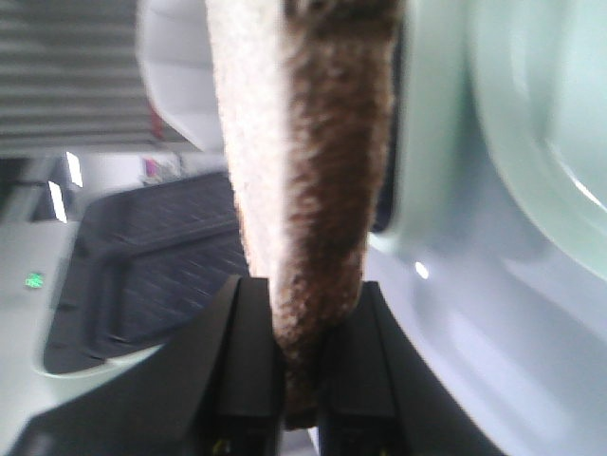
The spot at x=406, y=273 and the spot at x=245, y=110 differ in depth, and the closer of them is the spot at x=245, y=110.
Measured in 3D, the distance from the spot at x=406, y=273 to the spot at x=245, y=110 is 27.4 cm.
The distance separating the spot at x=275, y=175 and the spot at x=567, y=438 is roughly 23.2 cm.
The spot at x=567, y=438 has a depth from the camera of 22.6 cm.
